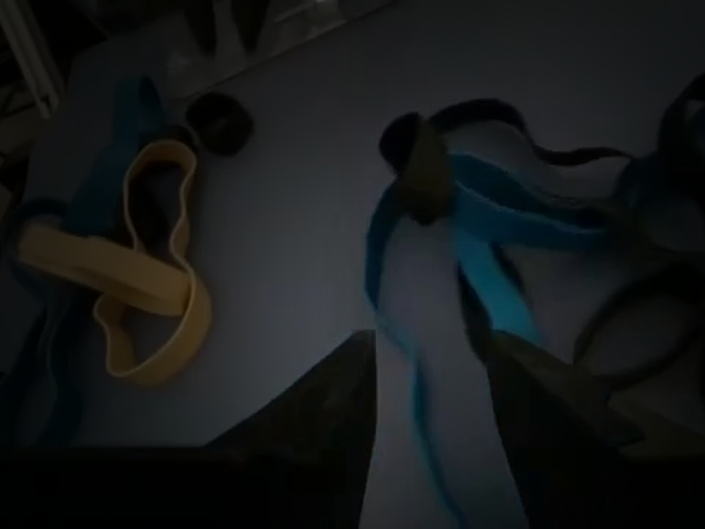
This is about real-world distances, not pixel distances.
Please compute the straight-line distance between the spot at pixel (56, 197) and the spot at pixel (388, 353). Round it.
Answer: Around 28 centimetres
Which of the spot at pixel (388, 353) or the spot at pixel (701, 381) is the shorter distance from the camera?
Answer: The spot at pixel (701, 381)
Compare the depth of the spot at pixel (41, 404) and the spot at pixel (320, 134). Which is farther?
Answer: The spot at pixel (320, 134)
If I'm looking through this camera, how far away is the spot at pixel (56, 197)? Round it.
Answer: Around 34 centimetres
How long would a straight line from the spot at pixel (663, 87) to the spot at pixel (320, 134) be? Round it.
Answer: Around 18 centimetres
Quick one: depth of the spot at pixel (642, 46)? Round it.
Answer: Around 24 centimetres
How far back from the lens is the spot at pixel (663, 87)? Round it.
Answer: Around 22 centimetres
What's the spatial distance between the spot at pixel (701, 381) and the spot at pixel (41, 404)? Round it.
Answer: Around 28 centimetres
